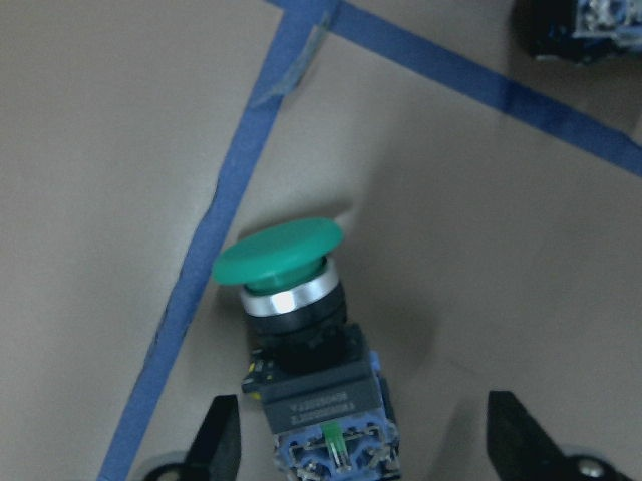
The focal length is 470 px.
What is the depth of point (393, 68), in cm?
14.3
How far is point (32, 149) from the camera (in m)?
0.149
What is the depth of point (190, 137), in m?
0.148
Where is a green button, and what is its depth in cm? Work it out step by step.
Position in the image: (279, 258)
Endpoints: (219, 282), (341, 233)
Size in pixels = √((341 - 219)² + (282 - 233)²) = 131 px
Physical size ≈ 3.5 cm
Distance from the camera = focal length × physical size / size in pixels = 470 × 3.5 / 131 = 12.6 cm
